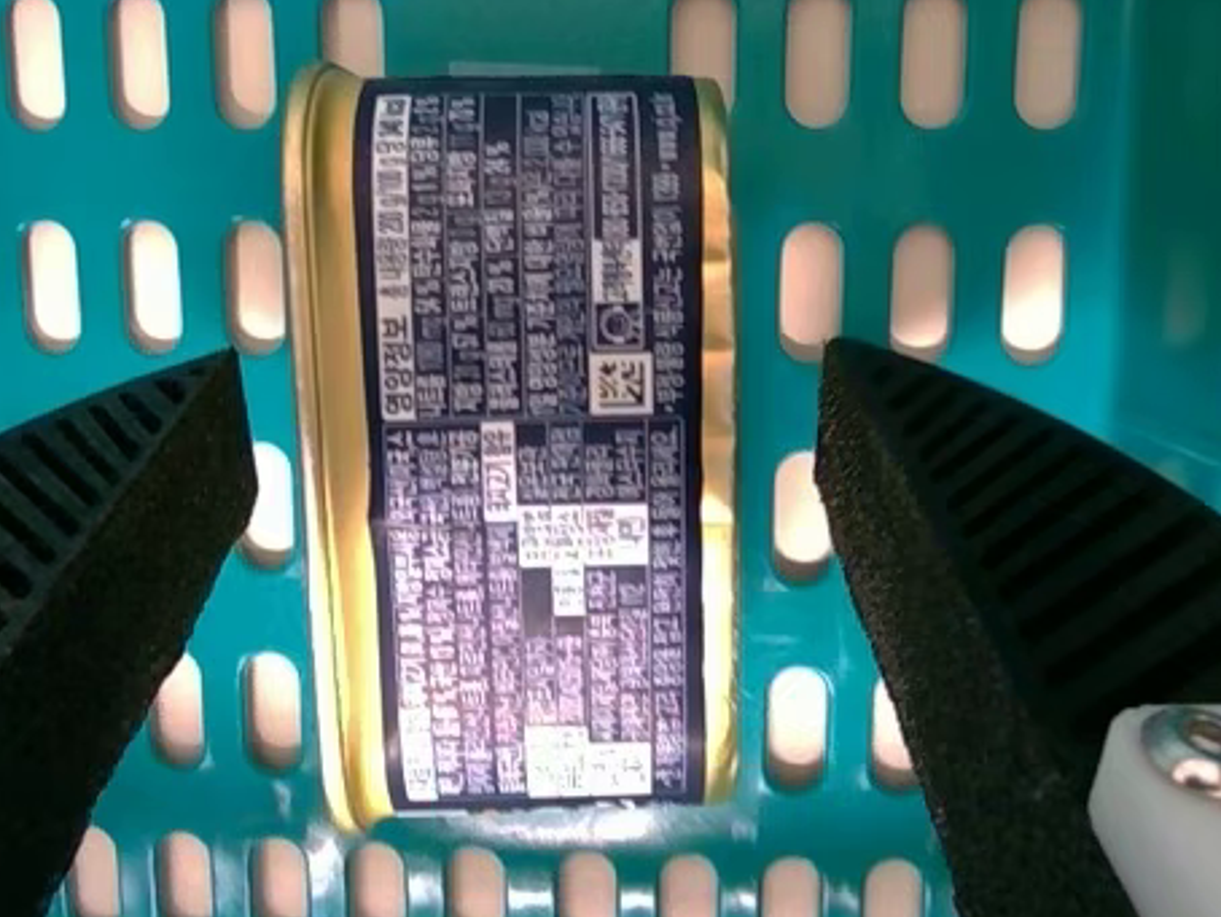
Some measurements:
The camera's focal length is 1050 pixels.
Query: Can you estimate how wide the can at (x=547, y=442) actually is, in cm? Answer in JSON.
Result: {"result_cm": 5.0}
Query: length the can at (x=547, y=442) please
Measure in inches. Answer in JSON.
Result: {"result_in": 3.5}
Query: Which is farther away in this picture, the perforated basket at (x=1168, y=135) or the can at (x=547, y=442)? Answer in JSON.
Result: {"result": "perforated basket"}
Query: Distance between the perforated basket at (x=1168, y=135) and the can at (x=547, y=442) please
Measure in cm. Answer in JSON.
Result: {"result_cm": 10.9}
